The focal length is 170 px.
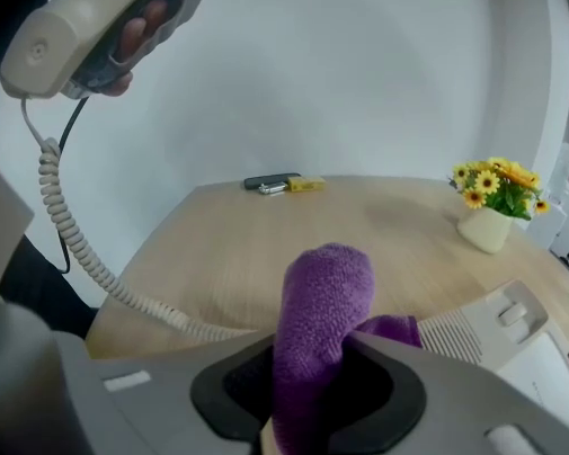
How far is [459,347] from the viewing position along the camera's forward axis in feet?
0.278

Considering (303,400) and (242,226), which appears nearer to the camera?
(303,400)

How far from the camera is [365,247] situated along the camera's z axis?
0.756 feet

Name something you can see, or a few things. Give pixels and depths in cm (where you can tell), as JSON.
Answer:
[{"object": "purple cloth", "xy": [321, 323], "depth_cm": 7.3}, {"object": "coiled cord", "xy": [87, 266]}]

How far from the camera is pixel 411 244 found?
0.223 m

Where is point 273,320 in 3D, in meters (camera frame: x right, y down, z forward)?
(-0.013, 0.089, 0.151)

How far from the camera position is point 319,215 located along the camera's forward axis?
0.320 meters

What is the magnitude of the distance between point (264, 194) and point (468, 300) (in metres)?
0.447

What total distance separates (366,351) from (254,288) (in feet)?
0.481

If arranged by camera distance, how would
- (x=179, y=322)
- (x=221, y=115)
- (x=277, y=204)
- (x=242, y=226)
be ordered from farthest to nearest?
(x=221, y=115) > (x=277, y=204) > (x=242, y=226) > (x=179, y=322)

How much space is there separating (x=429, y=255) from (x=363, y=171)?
17.02 inches

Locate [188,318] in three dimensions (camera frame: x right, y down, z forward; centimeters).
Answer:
(-10.4, 9.1, 15.7)

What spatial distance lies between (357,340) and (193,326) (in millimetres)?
157

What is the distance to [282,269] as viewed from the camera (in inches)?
8.19

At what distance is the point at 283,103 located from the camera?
0.447 meters

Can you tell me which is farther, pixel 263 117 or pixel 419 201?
pixel 263 117

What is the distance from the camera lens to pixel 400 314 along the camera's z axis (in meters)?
0.133

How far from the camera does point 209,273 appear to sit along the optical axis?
21.5cm
